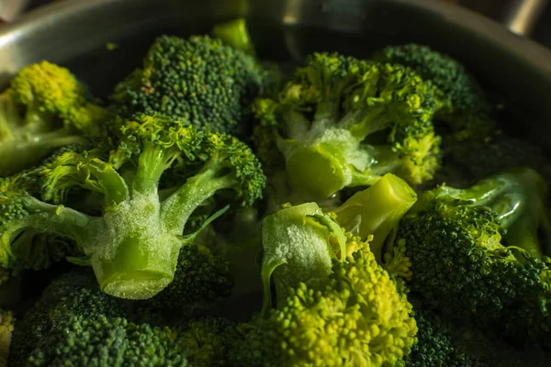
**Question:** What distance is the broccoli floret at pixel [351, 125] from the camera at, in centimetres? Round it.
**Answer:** The broccoli floret at pixel [351, 125] sits about 24 cm away.

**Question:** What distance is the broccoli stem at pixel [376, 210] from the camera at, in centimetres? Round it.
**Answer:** The broccoli stem at pixel [376, 210] sits about 23 cm away.

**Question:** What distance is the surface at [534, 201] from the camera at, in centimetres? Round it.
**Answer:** The surface at [534, 201] sits about 25 cm away.

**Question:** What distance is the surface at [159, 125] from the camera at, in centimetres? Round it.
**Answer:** The surface at [159, 125] sits about 23 cm away.

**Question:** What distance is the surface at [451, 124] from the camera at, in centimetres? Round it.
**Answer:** The surface at [451, 124] sits about 27 cm away.

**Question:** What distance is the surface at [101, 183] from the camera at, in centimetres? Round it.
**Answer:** The surface at [101, 183] sits about 22 cm away.

